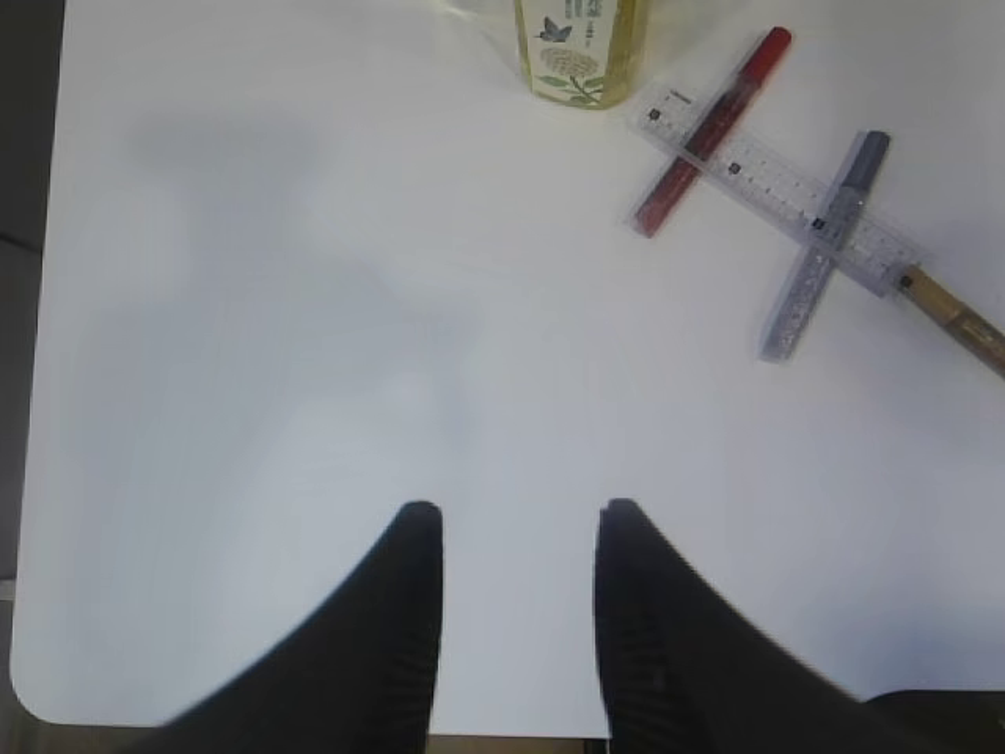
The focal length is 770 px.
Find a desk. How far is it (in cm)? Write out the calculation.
Pixel: (285, 395)
Opposite edges: (35, 369), (986, 369)
Size in pixels = 986 - 35 = 951 px
True size: about 49.6 cm
Depth = focal length * true size / size in pixels = 770 * 49.6 / 951 = 40.2 cm
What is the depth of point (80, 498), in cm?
41.3
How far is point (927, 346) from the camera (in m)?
0.39
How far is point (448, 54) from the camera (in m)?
0.43
